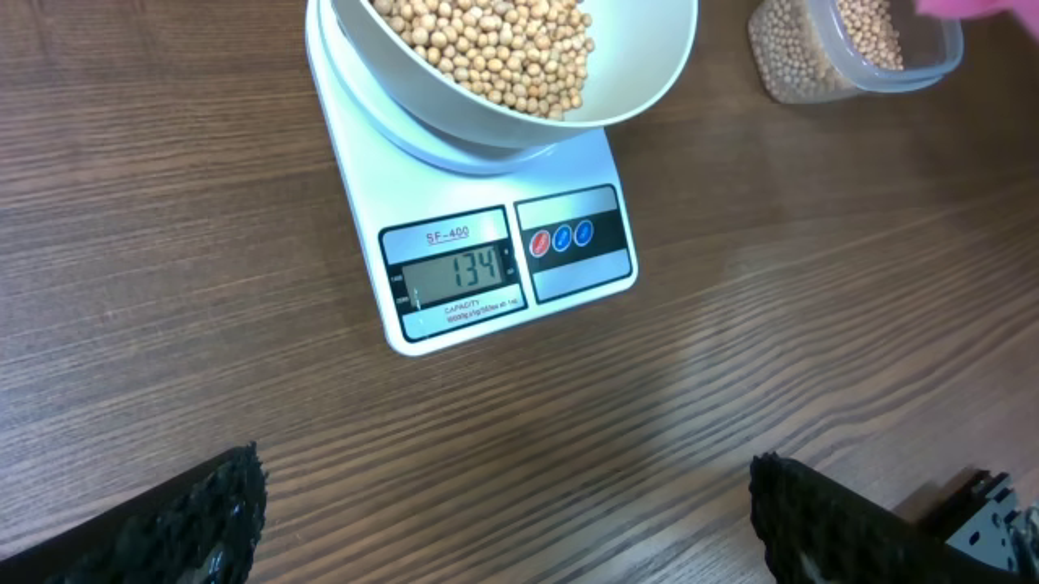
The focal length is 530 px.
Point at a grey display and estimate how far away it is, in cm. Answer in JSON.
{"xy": [456, 274], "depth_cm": 26.0}
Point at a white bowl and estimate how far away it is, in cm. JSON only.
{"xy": [643, 30], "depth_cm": 25.8}
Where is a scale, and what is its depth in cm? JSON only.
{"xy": [495, 229], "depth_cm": 27.0}
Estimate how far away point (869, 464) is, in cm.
39.8
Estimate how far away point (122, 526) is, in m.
0.064
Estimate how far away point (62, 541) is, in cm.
6.1
